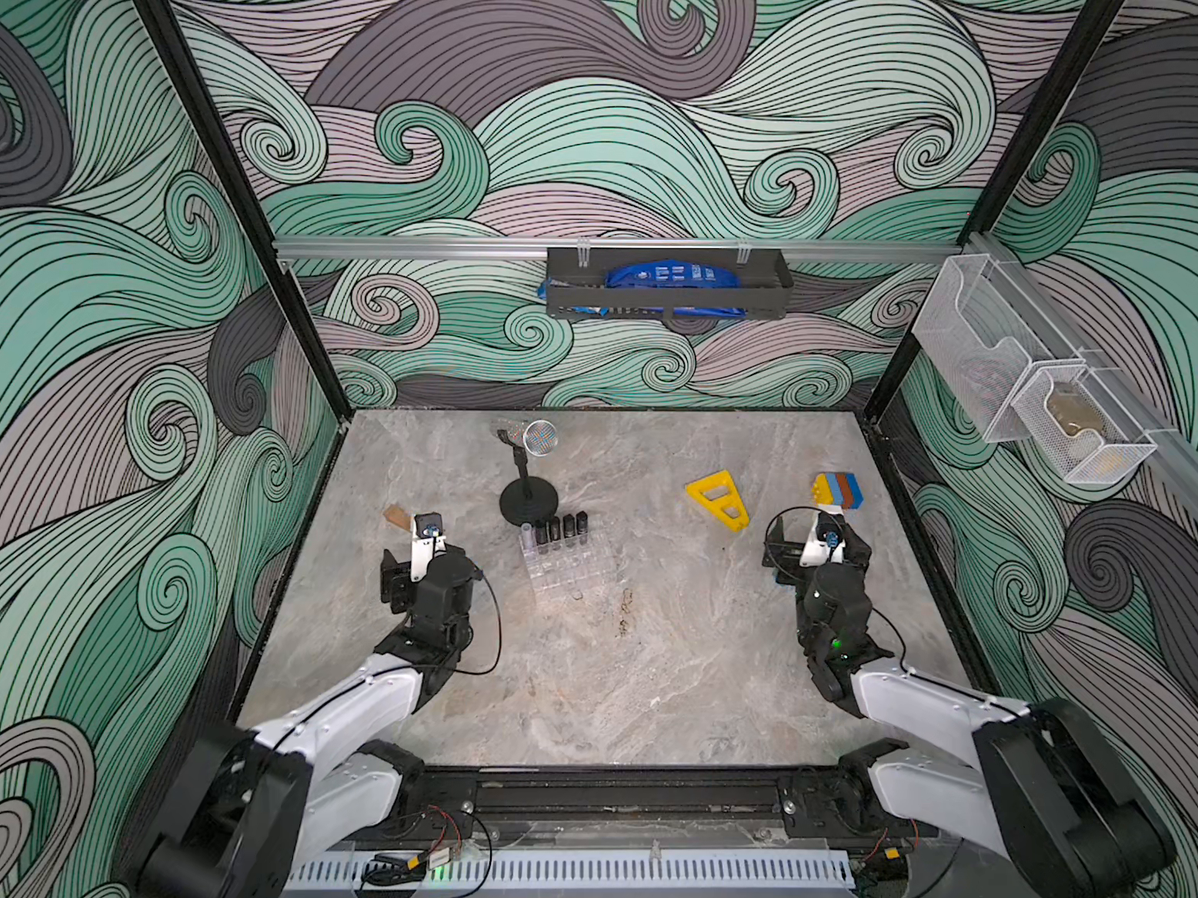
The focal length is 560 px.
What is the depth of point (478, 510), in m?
1.07
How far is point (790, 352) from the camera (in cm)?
117.5
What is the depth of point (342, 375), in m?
1.21
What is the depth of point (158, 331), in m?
0.74
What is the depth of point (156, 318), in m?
0.74
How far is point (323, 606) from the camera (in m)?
0.93
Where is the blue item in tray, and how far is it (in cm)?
(658, 274), 94.5 cm
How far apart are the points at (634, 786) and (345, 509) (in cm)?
70.0
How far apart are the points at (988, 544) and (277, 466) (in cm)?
125.0
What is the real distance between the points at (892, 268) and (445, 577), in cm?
94.4
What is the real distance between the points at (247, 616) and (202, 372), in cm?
40.5
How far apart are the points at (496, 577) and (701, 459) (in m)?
0.48
